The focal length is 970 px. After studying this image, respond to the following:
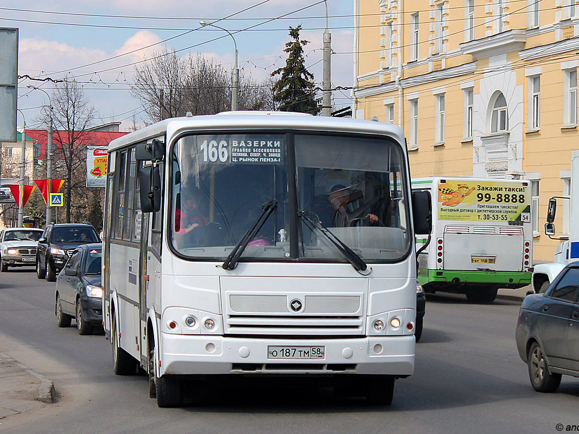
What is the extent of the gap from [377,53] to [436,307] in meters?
25.8

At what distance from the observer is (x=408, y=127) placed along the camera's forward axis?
148ft

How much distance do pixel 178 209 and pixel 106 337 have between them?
435 cm

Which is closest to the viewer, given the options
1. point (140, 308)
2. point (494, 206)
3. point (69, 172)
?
point (140, 308)

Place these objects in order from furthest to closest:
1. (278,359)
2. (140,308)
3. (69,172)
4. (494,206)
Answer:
(69,172) → (494,206) → (140,308) → (278,359)

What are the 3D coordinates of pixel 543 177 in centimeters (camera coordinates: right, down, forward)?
(929, -144, 3537)

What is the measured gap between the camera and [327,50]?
33.7m

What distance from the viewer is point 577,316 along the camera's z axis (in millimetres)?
9807

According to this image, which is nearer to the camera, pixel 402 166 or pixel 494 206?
pixel 402 166

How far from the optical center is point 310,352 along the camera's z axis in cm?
831

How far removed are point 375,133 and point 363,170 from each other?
0.37 metres

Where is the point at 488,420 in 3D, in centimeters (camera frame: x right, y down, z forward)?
(175, 179, 851)

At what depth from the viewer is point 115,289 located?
11.7 metres

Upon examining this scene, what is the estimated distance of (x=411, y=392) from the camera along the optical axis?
1030 cm

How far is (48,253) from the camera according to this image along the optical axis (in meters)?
32.5

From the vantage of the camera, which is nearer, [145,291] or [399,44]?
[145,291]

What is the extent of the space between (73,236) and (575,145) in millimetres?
17718

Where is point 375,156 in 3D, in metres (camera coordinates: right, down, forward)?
(0.81, -0.57, 9.03)

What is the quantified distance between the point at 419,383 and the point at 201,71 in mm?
54457

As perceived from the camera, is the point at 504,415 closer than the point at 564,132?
Yes

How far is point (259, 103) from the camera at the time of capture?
63802mm

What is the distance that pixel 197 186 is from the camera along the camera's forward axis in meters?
8.69

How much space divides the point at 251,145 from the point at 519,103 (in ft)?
96.8
